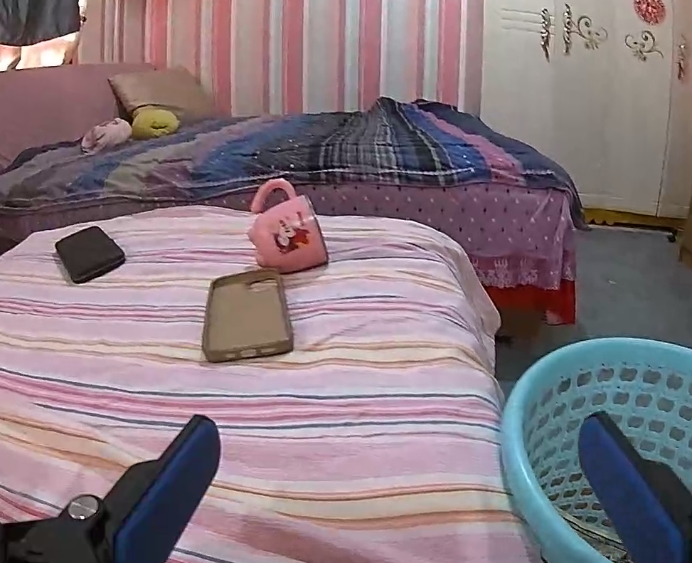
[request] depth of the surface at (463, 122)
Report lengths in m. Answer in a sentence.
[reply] Its depth is about 1.95 m.
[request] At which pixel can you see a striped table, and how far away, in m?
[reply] (325, 461), 0.23 m
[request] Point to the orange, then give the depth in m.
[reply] No orange in view, so I can't say.
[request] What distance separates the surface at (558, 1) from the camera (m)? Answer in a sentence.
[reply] The surface at (558, 1) sits about 1.82 m away.
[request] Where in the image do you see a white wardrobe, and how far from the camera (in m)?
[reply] (595, 33), 1.85 m
